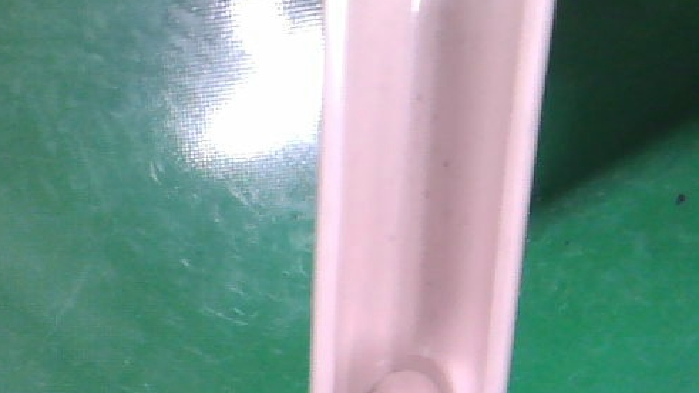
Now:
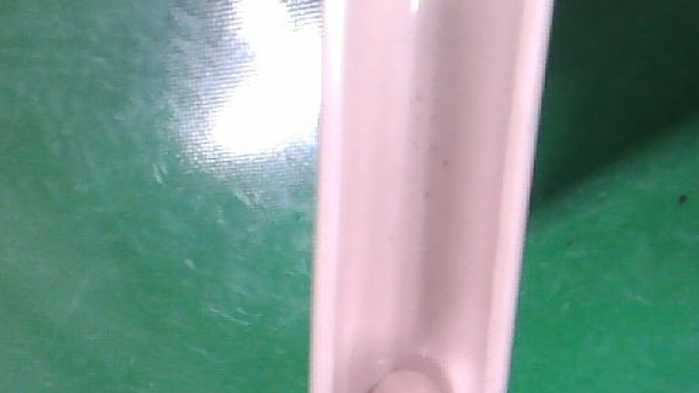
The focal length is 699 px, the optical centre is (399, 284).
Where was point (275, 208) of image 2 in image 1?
[272, 207]
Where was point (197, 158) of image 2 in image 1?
[193, 157]
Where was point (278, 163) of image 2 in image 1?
[275, 161]
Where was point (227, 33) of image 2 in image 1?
[224, 30]
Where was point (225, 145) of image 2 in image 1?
[222, 144]
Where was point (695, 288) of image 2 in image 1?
[693, 288]
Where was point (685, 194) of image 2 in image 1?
[683, 194]
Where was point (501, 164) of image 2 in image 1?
[502, 161]
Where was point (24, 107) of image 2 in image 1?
[20, 105]
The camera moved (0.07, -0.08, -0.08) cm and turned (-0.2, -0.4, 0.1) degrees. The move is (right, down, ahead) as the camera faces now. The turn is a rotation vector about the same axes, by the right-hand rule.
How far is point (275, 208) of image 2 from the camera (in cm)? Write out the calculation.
Match in image 1: (272, 207)
Lens distortion: small
Corrected for the turn = (272, 207) rotated by (0.2, 0.4, -0.1) degrees = (277, 205)
Parallax in y = 205 - 208 = -3 px, too small to triangulate
Depth ~ 19.5 cm
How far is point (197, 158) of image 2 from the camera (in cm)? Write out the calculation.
Match in image 1: (193, 157)
Lens distortion: small
Corrected for the turn = (193, 157) rotated by (0.2, 0.4, -0.1) degrees = (198, 155)
Parallax in y = 155 - 158 = -3 px, too small to triangulate
Depth ~ 18.9 cm
